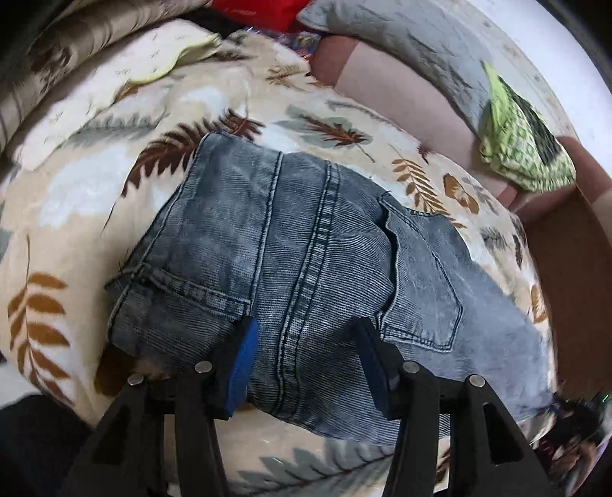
Quick one: depth of the point at (346, 246) in inches? approximately 5.4 inches
The point at (409, 383) or the point at (318, 302), which one's closer? the point at (409, 383)
Which one's nearer, the point at (393, 250) or the point at (430, 128)? the point at (393, 250)
What depth does the camera see the point at (448, 155) at in inches? approximately 20.9 inches
What's the length of the vector from the point at (430, 128) to the point at (409, 383) in inches? approximately 26.1 inches
How far would I have to move to get from the point at (393, 250) to the point at (346, 246) in a straight line in inches? approximately 1.6 inches
Give the depth of the point at (321, 450) relative to the camera. Measure in inches. approximately 4.4 inches
